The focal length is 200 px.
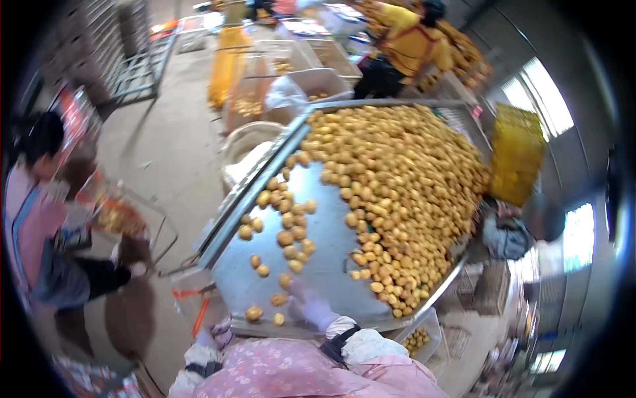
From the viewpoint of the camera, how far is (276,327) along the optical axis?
1.735 feet

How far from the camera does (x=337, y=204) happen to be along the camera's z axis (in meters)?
0.775

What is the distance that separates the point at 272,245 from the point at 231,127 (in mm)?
930

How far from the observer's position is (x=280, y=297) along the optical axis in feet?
1.877

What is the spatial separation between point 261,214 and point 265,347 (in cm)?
42.4

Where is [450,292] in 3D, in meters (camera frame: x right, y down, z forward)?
(1.452, 1.009, 1.591)

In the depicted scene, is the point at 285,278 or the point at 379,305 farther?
the point at 379,305

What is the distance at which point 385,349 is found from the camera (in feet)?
1.070

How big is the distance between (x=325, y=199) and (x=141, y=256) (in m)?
1.207

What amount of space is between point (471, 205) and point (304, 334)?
3.414 ft

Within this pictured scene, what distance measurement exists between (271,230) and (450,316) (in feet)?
7.784

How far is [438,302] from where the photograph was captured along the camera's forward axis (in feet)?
5.447

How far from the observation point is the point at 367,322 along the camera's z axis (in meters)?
0.679

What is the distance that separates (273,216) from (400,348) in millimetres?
550

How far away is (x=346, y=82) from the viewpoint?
1327 mm

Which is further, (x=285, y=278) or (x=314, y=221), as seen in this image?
(x=314, y=221)

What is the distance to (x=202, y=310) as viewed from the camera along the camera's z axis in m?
0.757

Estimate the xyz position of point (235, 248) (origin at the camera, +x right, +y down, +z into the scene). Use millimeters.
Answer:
(-242, 168, 600)

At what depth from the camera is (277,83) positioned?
102.9 centimetres

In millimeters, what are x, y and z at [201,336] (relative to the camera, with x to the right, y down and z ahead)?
(-306, 391, 403)
